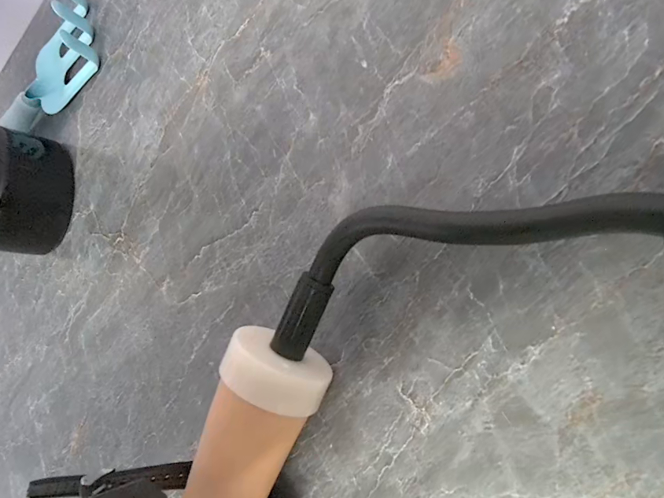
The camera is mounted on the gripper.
Estimate depth: the spot at (379, 462). Roughly is fine. Don't use digits. Answer: Twenty-three centimetres
Nearer to camera: the black gooseneck stalk seen at (510, 223), or the spot at (30, 457)? Answer: The black gooseneck stalk seen at (510, 223)
Find the difference in distance from the camera, the spot at (142, 66) versus the spot at (508, 413). Roughly is fine. Don't use digits. Answer: Twenty-two centimetres
